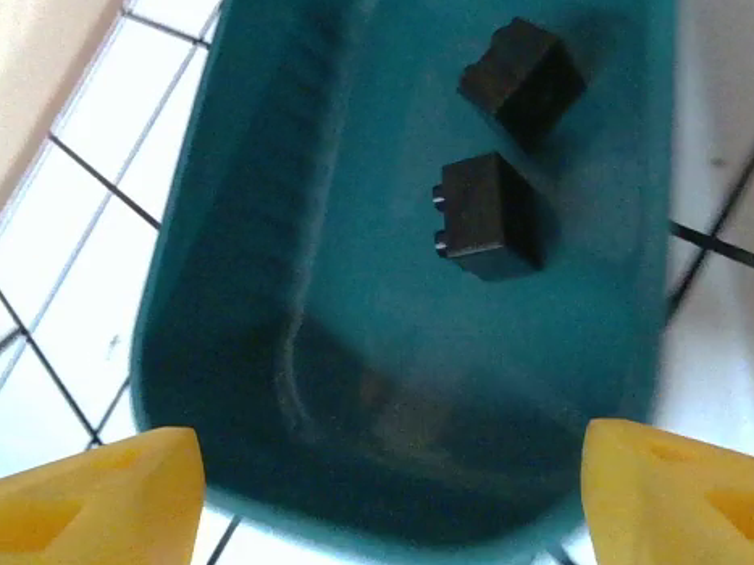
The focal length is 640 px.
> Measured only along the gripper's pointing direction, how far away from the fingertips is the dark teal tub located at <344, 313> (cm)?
13.6 centimeters in the pointing direction.
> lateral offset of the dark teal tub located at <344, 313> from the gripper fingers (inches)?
About 0.5 inches left, I think.
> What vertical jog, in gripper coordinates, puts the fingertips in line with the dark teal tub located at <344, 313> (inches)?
Go 2.7 inches down.
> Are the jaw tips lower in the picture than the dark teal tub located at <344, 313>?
Yes.
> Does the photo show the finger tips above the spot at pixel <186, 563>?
Yes.
